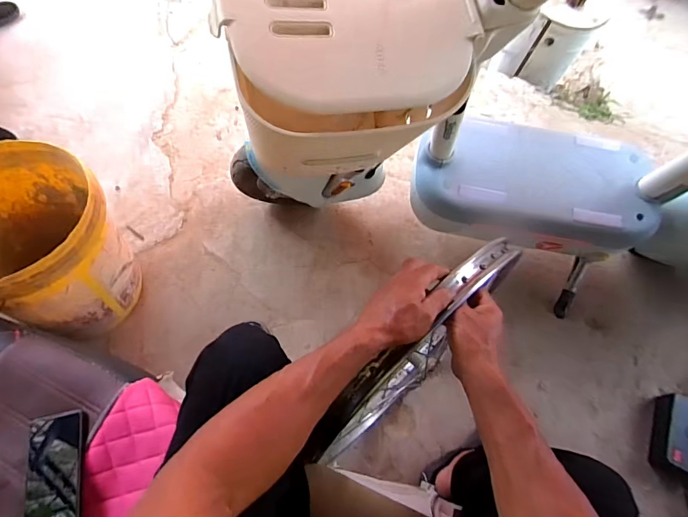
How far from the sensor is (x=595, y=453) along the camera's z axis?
1.01 metres

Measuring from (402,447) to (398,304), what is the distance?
1.891 ft

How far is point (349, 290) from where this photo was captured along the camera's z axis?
1.06 metres

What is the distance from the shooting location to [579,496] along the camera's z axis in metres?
0.42

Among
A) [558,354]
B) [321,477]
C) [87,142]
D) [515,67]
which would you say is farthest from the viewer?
[515,67]

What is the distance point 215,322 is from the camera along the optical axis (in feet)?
3.27

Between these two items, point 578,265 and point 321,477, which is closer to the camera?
point 321,477

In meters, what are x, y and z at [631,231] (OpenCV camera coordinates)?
(0.623, -0.060, 0.942)

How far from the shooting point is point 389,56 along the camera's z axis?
1.619 ft

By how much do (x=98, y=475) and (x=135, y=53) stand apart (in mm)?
1350

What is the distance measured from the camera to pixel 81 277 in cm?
75.0

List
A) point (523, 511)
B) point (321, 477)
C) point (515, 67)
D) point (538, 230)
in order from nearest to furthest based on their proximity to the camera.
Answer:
point (523, 511), point (321, 477), point (538, 230), point (515, 67)

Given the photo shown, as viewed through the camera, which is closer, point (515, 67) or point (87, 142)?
point (87, 142)

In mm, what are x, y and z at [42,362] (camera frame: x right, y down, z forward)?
(-456, 156, 619)

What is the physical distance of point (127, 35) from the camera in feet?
4.71

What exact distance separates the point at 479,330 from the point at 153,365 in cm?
76.1

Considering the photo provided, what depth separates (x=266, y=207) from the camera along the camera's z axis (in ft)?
3.79

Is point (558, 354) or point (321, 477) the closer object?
point (321, 477)

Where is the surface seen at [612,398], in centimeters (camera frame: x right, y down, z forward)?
(64.7, 33.7, 106.0)

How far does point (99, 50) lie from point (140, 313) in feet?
3.27

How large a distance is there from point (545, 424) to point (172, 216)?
41.74 inches

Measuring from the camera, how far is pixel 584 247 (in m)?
0.94

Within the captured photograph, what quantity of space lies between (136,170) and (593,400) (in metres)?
1.34
